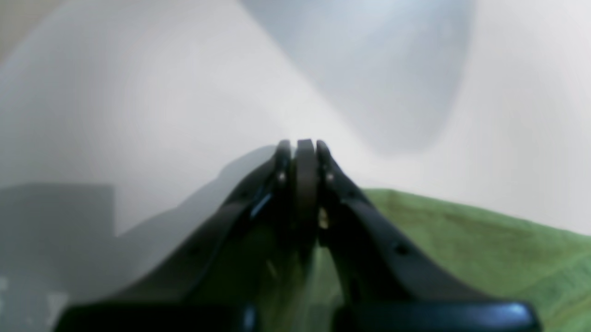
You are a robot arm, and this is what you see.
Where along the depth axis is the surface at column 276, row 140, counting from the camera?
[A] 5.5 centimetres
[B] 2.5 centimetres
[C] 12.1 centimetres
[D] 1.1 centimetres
C
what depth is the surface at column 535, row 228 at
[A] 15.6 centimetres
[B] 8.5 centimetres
A
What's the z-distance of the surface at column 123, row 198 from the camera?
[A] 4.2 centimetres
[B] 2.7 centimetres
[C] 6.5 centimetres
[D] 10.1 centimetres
D
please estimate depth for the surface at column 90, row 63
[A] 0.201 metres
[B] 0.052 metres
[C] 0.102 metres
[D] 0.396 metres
C
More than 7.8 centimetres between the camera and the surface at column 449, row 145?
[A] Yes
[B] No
A
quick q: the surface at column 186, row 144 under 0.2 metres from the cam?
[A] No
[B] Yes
B
